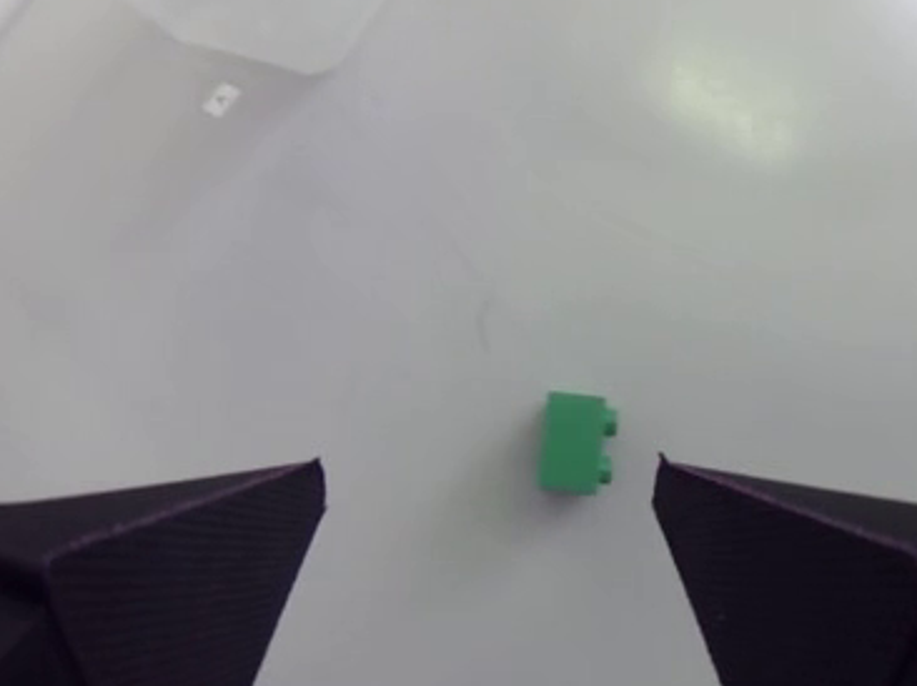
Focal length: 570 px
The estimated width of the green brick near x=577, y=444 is 0.020m.
